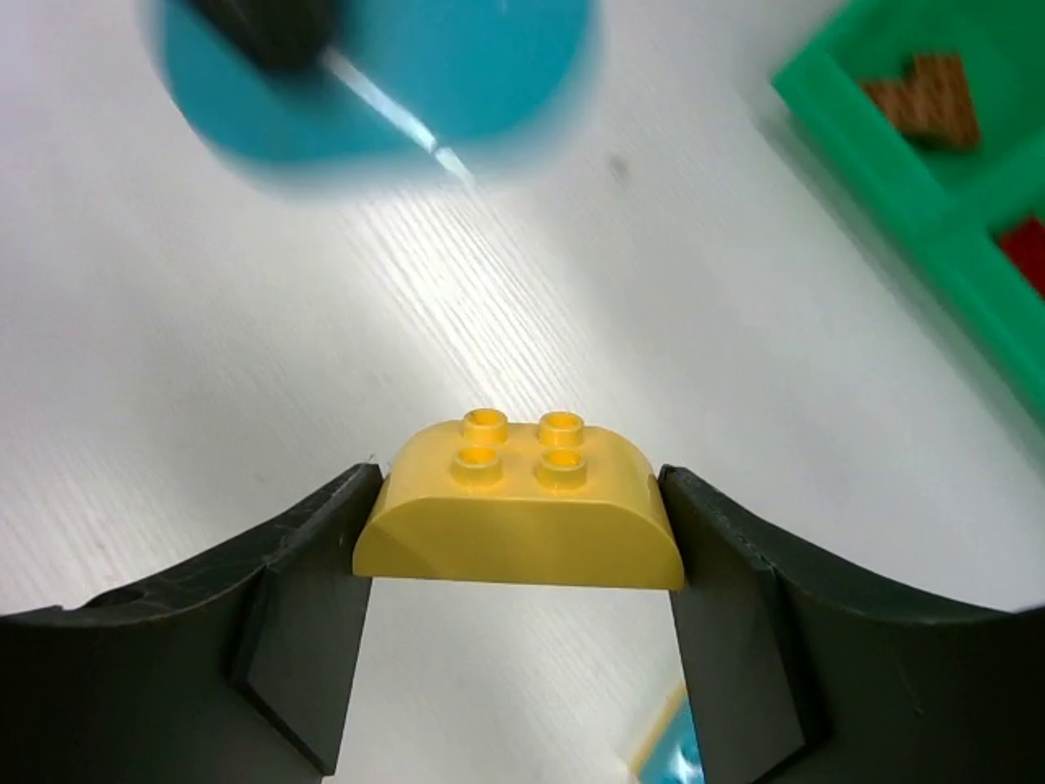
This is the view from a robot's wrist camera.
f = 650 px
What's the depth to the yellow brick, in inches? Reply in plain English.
The yellow brick lies at roughly 4.6 in from the camera.

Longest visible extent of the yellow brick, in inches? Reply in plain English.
The object referred to as the yellow brick is roughly 2.1 in long.

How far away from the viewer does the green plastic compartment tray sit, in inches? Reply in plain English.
The picture puts the green plastic compartment tray at a depth of 12.6 in.

